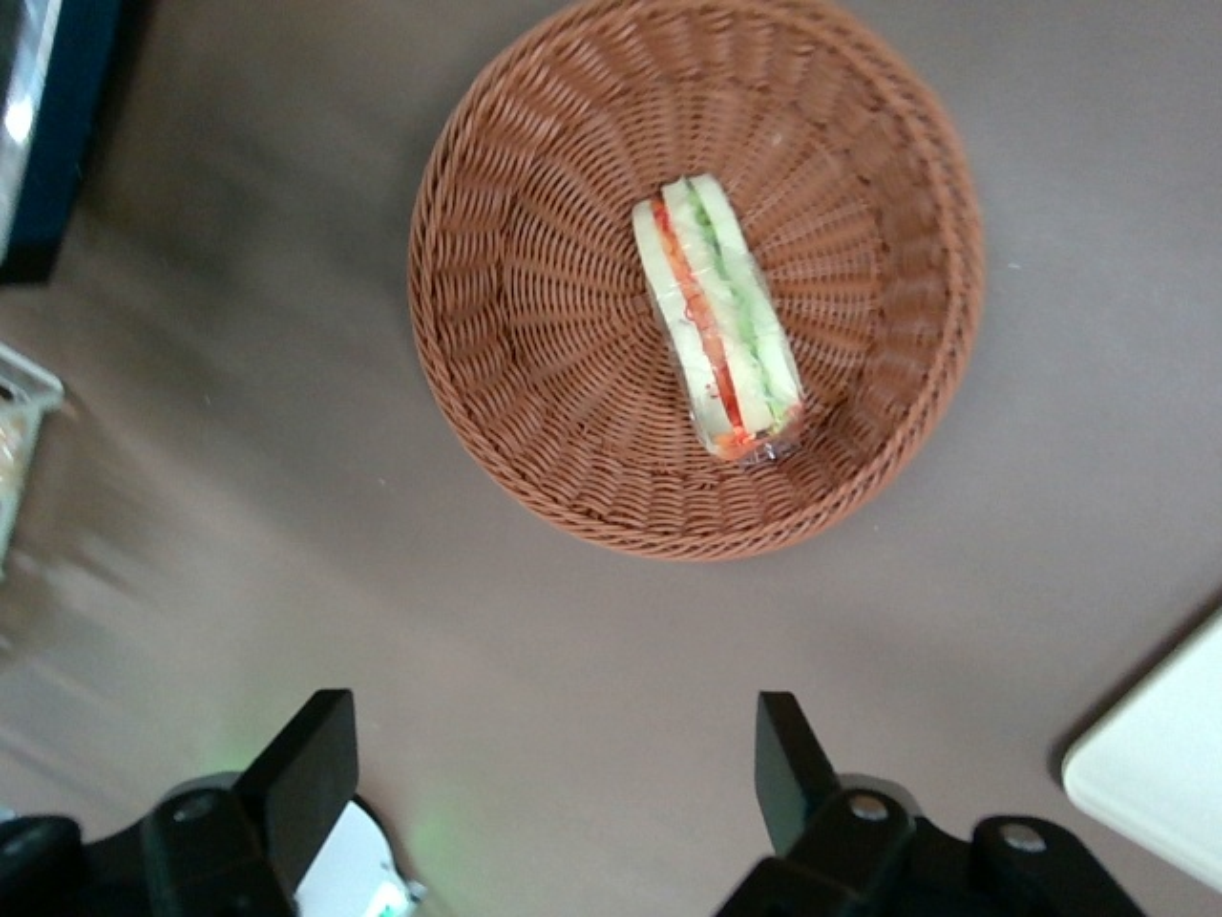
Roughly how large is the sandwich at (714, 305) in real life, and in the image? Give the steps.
Physical size ≈ 16.4 cm
Edge pixels: (673, 183), (767, 459)
Size in the image = √((767 − 673)² + (459 − 183)²) = 292 px
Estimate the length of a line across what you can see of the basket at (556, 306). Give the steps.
Physical size ≈ 29.0 cm
Edge pixels: (409, 280), (982, 280)
Size in the image = 982 − 409 = 573 px
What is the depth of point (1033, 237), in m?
0.389
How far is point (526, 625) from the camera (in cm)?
53.1
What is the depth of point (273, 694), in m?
0.596
